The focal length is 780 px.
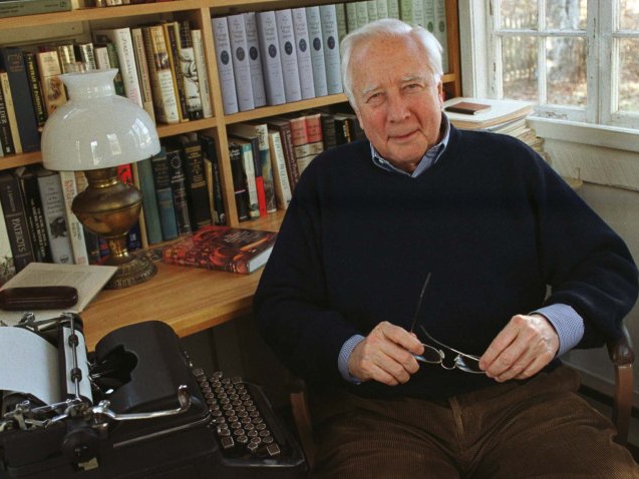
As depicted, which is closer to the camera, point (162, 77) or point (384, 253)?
point (384, 253)

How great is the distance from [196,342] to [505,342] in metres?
1.29

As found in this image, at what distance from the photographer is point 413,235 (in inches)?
67.3

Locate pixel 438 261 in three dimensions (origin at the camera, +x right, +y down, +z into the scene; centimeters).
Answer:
(26, 5, 169)

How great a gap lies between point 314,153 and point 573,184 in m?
0.79

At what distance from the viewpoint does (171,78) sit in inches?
83.7

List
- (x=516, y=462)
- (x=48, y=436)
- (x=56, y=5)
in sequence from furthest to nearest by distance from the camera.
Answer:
(x=56, y=5)
(x=516, y=462)
(x=48, y=436)

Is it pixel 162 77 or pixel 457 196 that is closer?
pixel 457 196

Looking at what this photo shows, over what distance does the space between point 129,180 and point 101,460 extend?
1.14 meters

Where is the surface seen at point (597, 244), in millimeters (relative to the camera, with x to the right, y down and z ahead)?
(600, 10, 1668)

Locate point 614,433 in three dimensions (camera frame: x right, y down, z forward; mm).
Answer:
(592, 389, 1550)

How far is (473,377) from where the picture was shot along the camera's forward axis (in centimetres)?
164

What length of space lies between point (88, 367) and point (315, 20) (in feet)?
4.68

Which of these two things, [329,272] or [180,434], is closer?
[180,434]

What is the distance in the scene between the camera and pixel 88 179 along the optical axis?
1.92 metres

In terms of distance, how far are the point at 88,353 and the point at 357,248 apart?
0.63 meters

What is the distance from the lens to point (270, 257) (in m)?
1.79

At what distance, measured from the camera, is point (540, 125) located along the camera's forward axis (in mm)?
2374

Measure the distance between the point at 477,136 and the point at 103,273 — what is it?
955mm

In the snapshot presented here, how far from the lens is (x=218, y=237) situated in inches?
83.3

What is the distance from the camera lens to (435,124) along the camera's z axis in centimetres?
173

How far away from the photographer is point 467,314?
167 centimetres

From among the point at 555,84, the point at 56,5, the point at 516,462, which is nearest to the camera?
the point at 516,462
